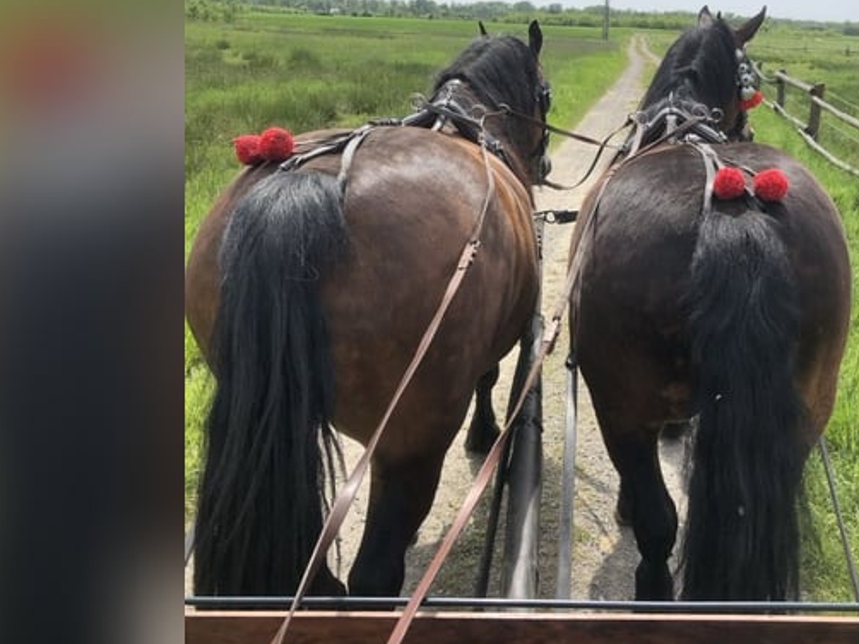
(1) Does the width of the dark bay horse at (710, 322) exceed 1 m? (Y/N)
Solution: N
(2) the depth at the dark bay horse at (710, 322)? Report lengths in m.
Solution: 2.4
